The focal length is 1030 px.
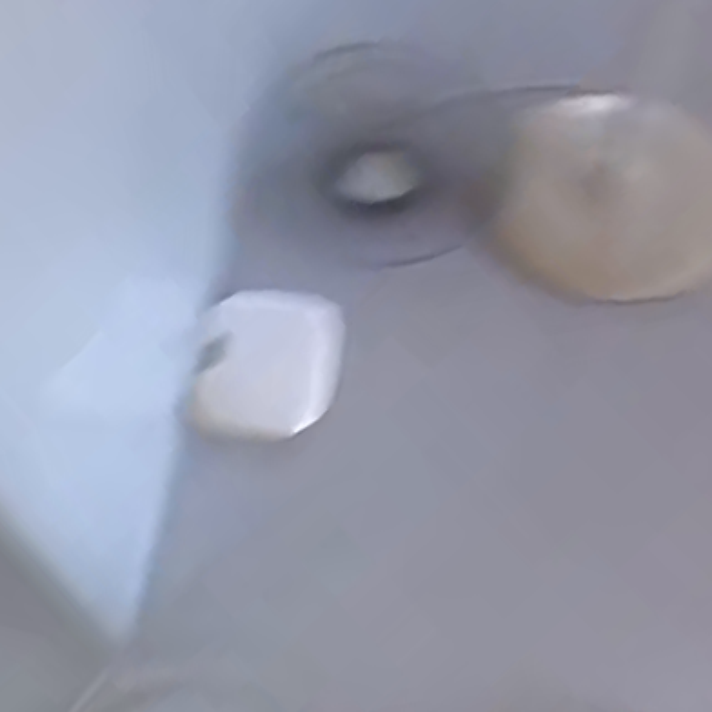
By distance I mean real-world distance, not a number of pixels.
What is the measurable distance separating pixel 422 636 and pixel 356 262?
68.8 centimetres

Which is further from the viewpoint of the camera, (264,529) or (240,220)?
(240,220)

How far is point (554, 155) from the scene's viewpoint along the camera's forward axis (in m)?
1.78

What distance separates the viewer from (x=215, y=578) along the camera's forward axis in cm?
145.0

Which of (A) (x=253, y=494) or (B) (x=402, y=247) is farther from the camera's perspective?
(B) (x=402, y=247)

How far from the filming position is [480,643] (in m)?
1.37

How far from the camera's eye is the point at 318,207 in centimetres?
176.3

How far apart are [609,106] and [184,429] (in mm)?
851

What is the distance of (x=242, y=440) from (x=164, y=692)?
1.255 feet

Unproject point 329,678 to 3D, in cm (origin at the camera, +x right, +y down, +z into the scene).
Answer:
(-3.6, 44.5, 139.2)

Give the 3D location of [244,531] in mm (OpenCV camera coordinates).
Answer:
(-161, 252, 1468)

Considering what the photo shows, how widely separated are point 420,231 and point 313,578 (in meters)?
0.67

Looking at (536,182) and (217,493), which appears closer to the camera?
(217,493)

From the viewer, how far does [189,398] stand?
5.112 feet

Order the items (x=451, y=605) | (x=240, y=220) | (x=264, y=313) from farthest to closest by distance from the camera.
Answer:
(x=240, y=220)
(x=264, y=313)
(x=451, y=605)

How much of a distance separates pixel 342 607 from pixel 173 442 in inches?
14.18

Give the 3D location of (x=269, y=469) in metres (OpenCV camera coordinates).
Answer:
(-0.128, 0.167, 1.513)

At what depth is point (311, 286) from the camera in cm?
176.1

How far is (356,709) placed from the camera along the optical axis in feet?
4.50

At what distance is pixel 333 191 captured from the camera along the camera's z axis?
1772 millimetres

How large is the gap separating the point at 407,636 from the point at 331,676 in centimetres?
12.2

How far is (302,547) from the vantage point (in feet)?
4.82

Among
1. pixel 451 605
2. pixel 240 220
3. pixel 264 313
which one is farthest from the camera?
pixel 240 220
